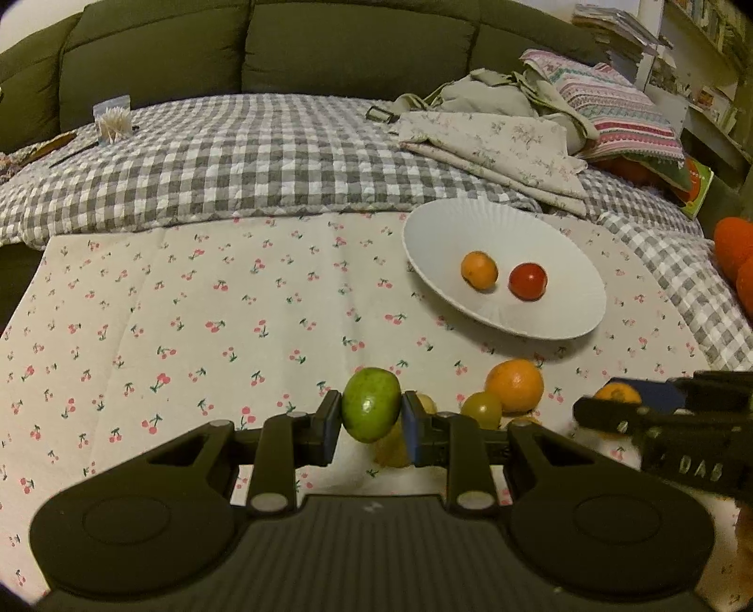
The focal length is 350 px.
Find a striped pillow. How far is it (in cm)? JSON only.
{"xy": [631, 126], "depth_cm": 48.4}
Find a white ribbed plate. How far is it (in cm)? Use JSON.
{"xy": [443, 230], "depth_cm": 35.6}
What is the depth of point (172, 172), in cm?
35.2
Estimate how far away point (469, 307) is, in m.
0.286
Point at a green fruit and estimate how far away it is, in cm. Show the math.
Pixel: (372, 390)
Edge pixels: (369, 442), (373, 368)
Apparent size = √((373 − 369)² + (442 − 368)²) = 74 px
Actual size ≈ 3.1 cm
Distance = focal length × actual size / apparent size = 350 × 3.1 / 74 = 14.7 cm
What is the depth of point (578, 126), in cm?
50.8
